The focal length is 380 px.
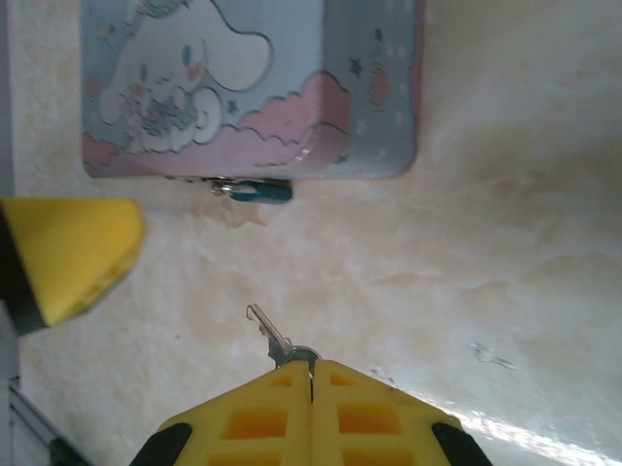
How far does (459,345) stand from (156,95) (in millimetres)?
168

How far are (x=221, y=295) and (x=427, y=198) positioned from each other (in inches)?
6.19

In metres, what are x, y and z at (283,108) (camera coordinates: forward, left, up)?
(0.119, 0.009, 0.040)

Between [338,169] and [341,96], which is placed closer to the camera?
[341,96]

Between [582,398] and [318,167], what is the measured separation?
4.87 inches

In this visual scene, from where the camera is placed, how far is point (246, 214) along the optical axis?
0.795ft

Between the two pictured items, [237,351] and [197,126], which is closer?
[197,126]

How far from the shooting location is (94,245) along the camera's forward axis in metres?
0.15

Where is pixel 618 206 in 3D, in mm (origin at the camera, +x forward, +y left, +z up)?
(126, -102, 10)

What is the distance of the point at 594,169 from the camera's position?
0.13 metres

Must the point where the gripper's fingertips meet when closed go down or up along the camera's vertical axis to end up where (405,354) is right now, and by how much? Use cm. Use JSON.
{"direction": "down", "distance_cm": 1.9}

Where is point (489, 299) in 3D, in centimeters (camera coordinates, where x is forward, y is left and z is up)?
(15.3, -7.1, -2.5)

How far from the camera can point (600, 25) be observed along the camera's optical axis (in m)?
0.13

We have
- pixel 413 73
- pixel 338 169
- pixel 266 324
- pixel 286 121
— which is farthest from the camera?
pixel 266 324

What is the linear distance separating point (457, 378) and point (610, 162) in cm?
10.0

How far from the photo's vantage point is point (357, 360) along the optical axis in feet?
0.63

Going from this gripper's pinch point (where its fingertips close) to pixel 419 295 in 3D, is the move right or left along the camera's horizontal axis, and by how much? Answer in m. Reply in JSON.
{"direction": "right", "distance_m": 0.048}

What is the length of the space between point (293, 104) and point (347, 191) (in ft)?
0.27

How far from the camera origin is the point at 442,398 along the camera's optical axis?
16.6 cm

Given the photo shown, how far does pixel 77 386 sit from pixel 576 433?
1.581 feet

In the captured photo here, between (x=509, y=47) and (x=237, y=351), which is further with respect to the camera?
(x=237, y=351)

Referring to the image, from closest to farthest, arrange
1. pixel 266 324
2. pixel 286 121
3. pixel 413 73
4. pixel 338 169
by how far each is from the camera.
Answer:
pixel 286 121, pixel 338 169, pixel 413 73, pixel 266 324

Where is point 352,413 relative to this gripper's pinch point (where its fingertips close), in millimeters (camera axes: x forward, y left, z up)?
(-22, -7, 2)

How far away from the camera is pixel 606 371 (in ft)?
0.42

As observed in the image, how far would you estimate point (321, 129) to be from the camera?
0.372ft

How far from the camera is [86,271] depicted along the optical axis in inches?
6.02

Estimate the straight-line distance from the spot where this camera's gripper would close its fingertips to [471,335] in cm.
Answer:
9.2
